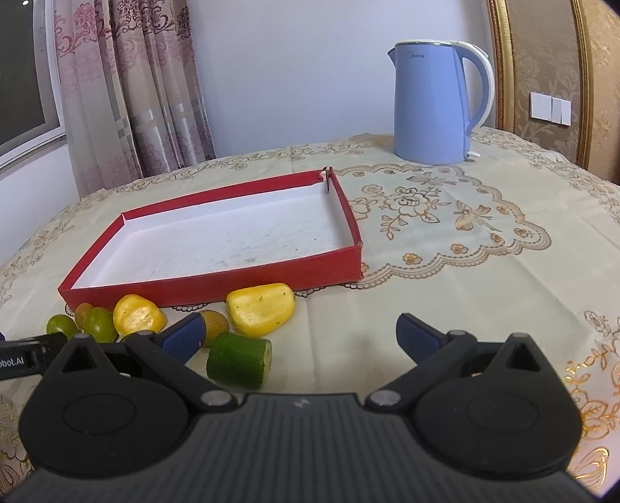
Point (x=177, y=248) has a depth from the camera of 322 mm.
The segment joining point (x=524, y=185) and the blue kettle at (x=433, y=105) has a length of 206 mm.
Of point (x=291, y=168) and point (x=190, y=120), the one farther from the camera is point (x=190, y=120).
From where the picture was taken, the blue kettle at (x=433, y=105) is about 419 mm away.
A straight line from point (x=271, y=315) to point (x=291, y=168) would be 365 mm long.
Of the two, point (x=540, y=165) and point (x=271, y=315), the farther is point (x=540, y=165).
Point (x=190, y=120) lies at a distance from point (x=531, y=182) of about 1166 mm.
